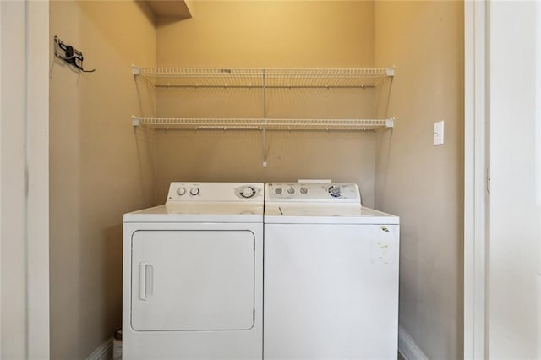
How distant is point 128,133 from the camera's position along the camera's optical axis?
5.57 feet

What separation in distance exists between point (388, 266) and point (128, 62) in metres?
2.08

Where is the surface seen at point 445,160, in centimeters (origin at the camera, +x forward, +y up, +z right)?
(117, 10, 85)

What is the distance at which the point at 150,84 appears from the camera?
203 cm

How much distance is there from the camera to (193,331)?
119 cm

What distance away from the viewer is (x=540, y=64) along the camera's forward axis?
2.43ft

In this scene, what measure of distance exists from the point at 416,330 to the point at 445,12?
1702 mm

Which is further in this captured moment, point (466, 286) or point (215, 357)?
point (215, 357)

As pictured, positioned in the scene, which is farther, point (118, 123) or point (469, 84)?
point (118, 123)

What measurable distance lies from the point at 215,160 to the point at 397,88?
150cm

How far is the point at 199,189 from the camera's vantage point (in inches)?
70.1

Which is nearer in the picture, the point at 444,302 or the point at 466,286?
the point at 466,286

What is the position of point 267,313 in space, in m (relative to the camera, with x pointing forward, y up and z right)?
(1.19, -0.66, -0.01)

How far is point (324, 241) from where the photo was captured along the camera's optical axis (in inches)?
46.8

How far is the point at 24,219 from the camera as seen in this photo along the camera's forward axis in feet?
2.50

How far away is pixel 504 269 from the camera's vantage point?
2.72 feet

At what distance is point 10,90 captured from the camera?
723 millimetres

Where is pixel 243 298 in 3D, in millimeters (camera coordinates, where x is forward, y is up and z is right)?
(1189, -584, -135)

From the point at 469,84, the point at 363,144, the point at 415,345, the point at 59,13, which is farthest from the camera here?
the point at 363,144

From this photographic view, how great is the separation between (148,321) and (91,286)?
0.44 m

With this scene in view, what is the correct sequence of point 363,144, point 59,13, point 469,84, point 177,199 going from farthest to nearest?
point 363,144
point 177,199
point 59,13
point 469,84

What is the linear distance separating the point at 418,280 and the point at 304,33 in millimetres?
2045

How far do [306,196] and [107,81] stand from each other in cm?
147
